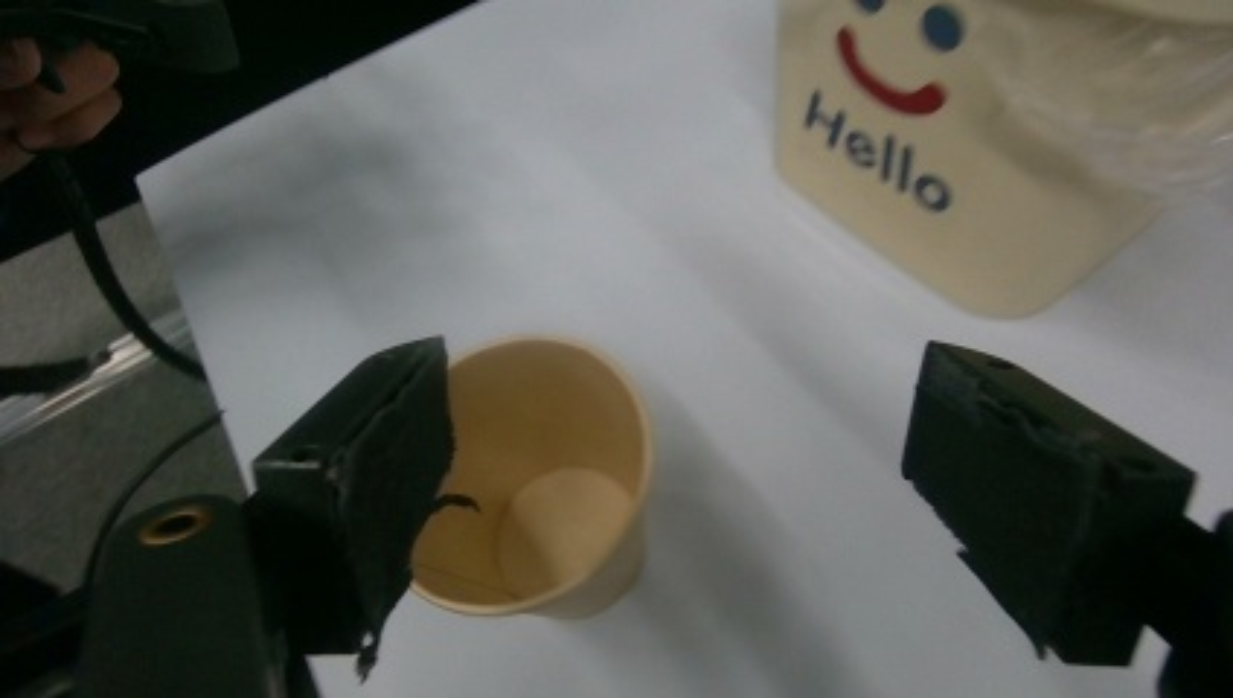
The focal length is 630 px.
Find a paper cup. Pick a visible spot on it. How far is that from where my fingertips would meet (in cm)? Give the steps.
Where the fingertips would meet: at (665, 385), depth ≈ 11.2 cm
Paper cup: at (536, 556), depth ≈ 22.6 cm
Forward = object depth - fingertip depth = 22.6 - 11.2 = 11.4 cm
Right of the fingertips ≈ -3.7 cm
Down from the fingertips ≈ 6.8 cm
Distance = √(forward² + right² + down²) = √(11.4² + (-3.7)² + 6.8²) = 13.8 cm
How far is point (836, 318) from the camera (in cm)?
26.2
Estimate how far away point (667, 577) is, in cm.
21.9
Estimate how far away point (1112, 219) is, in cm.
19.9
